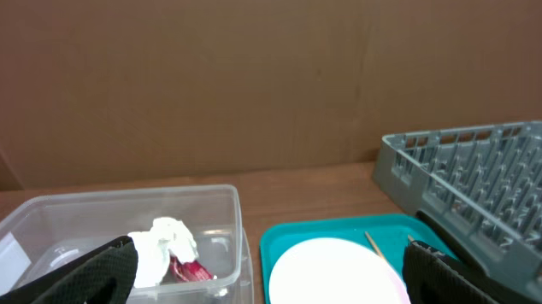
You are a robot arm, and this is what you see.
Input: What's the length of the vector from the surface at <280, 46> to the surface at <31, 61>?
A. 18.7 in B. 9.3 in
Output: A.
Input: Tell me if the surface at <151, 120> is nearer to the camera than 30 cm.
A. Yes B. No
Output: B.
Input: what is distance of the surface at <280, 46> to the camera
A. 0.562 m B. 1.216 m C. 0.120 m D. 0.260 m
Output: A.
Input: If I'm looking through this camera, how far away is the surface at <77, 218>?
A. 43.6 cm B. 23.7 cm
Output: A.
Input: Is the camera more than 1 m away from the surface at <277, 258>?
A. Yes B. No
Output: B.
